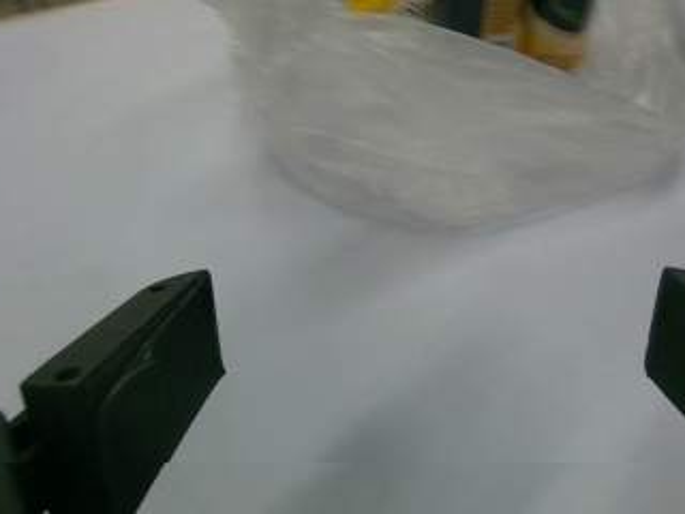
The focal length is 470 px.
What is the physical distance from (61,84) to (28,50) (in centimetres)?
6.2

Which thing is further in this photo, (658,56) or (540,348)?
(658,56)

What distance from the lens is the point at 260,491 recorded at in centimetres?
14.7

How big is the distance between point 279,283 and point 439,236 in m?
0.076

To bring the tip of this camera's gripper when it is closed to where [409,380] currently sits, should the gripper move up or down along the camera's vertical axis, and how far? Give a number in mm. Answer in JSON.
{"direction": "down", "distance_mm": 38}

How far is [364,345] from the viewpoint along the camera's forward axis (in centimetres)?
17.9

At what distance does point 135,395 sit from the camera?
6.9cm

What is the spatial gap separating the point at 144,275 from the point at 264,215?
0.059 meters

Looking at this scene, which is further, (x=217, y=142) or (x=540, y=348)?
(x=217, y=142)

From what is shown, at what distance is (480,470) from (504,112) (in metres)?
0.204

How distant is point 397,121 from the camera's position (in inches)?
10.77

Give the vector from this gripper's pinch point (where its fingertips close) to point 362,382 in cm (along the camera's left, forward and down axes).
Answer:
(1.2, 5.7, 3.8)

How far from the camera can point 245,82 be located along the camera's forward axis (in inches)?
12.41

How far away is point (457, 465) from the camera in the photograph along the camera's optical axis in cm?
14.8

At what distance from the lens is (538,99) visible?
26.9 cm

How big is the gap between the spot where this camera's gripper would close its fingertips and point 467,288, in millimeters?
89

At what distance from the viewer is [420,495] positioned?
0.469ft

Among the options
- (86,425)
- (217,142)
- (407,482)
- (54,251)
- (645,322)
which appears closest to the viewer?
(86,425)

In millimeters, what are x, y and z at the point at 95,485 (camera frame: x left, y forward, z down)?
(32, 63, 30)

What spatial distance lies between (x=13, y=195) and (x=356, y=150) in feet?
0.576

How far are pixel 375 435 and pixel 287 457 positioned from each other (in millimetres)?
30

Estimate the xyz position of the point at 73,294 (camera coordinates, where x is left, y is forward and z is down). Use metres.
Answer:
(0.111, 0.204, 0.016)

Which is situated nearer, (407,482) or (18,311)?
(407,482)

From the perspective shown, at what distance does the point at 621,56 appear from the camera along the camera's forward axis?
317mm

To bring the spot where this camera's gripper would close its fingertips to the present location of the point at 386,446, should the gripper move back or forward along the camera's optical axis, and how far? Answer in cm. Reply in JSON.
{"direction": "forward", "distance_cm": 4.1}

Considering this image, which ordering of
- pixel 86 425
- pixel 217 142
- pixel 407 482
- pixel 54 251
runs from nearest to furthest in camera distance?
pixel 86 425
pixel 407 482
pixel 54 251
pixel 217 142

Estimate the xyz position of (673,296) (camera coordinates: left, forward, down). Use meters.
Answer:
(-0.060, 0.078, 0.007)
